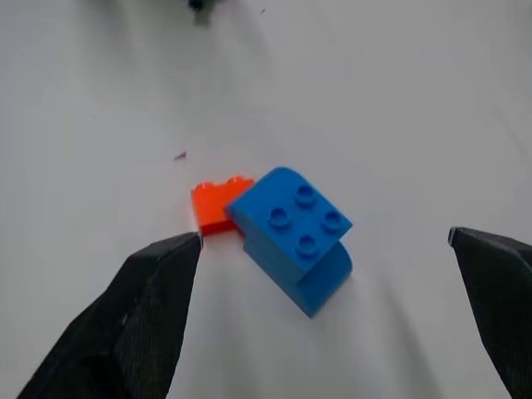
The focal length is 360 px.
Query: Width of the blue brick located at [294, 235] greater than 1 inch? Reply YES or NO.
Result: YES
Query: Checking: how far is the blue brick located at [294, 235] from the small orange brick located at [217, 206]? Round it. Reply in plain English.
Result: That's roughly 2 inches.
